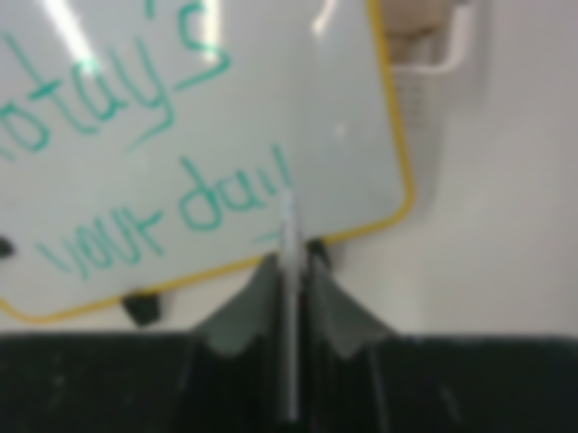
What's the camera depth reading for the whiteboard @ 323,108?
About 25.0 cm from the camera.

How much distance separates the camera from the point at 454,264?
Somewhere near 30.3 cm.

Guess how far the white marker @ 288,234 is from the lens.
Estimated at 15.8 cm.

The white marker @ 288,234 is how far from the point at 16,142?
It's about 21.7 cm.

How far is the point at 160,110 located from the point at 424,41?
Around 23.0 cm, point to point.

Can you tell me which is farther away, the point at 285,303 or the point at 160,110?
The point at 160,110.

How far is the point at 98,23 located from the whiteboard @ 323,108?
Close to 14.1 cm.

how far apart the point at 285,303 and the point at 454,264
That's roughly 23.4 cm.

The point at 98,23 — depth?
Somewhere near 22.7 cm.

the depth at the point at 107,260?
Approximately 31.1 cm.

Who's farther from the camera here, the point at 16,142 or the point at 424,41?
I think the point at 424,41.

